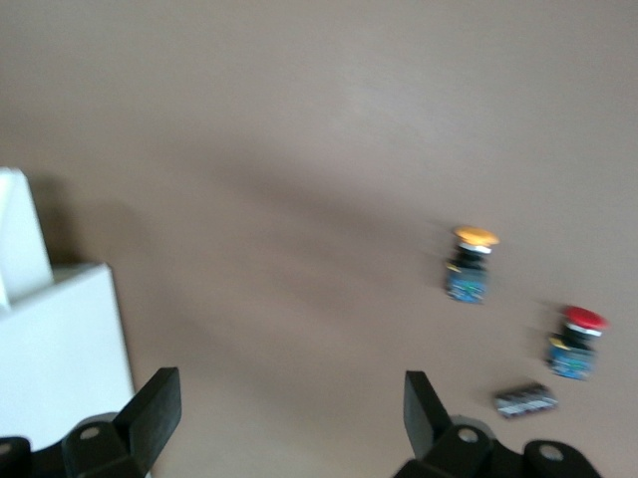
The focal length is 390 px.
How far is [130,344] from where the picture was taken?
1.693 feet

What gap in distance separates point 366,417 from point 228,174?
1.180 ft

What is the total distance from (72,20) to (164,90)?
124 mm

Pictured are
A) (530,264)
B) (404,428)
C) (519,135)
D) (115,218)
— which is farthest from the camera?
(404,428)

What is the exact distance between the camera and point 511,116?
15.95 inches

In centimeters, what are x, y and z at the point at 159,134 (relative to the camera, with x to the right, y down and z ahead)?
(-18.7, -12.2, 44.4)

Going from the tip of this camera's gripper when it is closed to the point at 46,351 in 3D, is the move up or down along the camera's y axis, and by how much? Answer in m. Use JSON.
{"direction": "down", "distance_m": 0.054}

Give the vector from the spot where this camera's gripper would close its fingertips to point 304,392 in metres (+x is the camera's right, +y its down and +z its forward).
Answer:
(-0.012, 0.142, 0.346)

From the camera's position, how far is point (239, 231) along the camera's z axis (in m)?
0.464

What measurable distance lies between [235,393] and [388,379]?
205 millimetres

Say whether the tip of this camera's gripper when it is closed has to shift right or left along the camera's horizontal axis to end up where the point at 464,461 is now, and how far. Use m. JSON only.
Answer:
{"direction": "right", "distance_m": 0.046}

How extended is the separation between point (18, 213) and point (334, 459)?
0.486m

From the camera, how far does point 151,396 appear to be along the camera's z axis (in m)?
0.126

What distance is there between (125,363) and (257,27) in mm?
455

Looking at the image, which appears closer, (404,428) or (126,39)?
(126,39)

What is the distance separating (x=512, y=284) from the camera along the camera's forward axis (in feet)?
1.473

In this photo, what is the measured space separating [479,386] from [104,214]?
1.698 ft

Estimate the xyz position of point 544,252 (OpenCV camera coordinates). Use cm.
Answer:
(25.4, 1.4, 43.7)

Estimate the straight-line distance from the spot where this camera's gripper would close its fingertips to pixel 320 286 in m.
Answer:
0.308

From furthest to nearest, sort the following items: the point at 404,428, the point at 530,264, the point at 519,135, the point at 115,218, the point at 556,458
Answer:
the point at 404,428
the point at 115,218
the point at 530,264
the point at 519,135
the point at 556,458

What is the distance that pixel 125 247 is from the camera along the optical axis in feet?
1.582

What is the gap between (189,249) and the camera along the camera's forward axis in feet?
1.559

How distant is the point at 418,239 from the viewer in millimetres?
447

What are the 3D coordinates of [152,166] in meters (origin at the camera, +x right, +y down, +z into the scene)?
(-0.200, -0.087, 0.454)

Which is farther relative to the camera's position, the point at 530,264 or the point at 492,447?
the point at 530,264

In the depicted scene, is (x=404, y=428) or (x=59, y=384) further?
(x=404, y=428)

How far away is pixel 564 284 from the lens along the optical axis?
44.4cm
